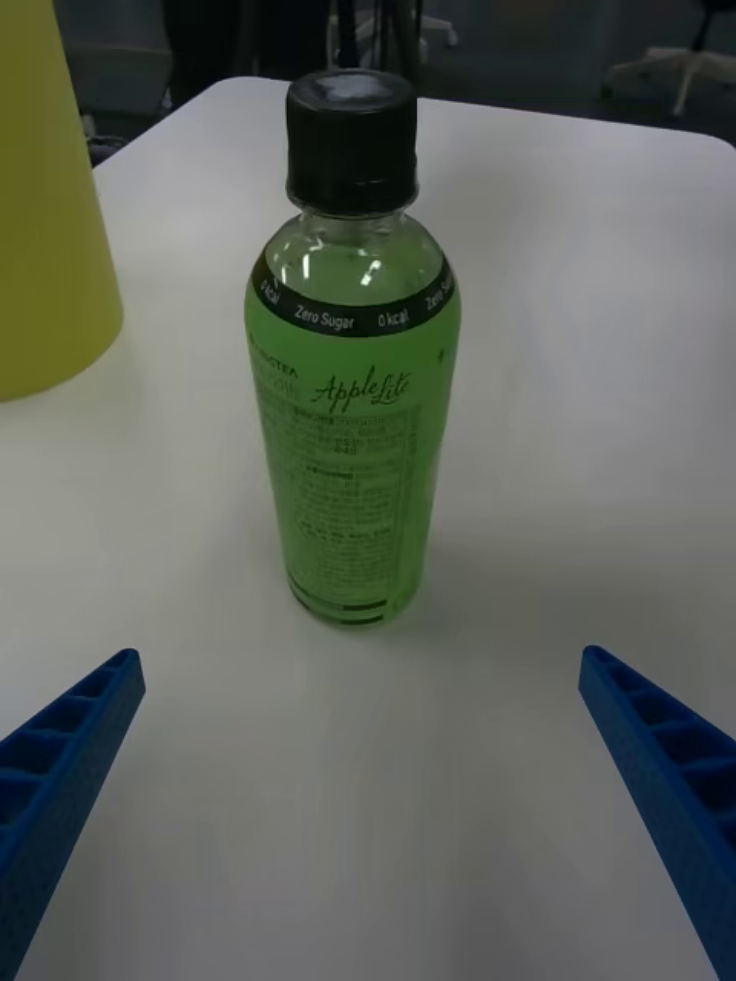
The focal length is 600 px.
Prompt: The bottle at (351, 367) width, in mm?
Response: 57 millimeters

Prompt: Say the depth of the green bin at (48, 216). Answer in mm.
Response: 320 millimeters

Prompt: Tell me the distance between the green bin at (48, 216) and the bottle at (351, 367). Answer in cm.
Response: 26 centimeters

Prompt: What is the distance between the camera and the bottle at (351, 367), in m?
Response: 0.16 meters

